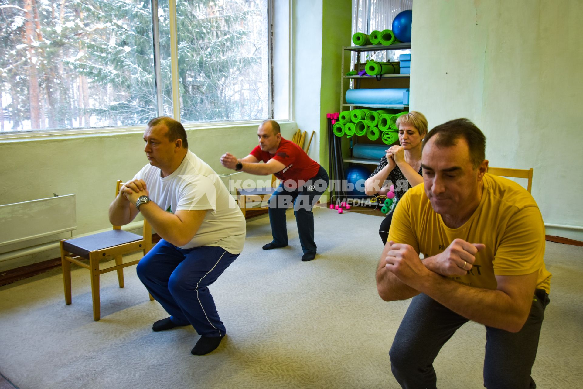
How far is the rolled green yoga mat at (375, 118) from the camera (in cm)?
533.2
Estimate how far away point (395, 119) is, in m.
5.12
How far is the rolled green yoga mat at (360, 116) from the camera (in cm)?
541.0
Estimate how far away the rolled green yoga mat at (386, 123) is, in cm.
523.0
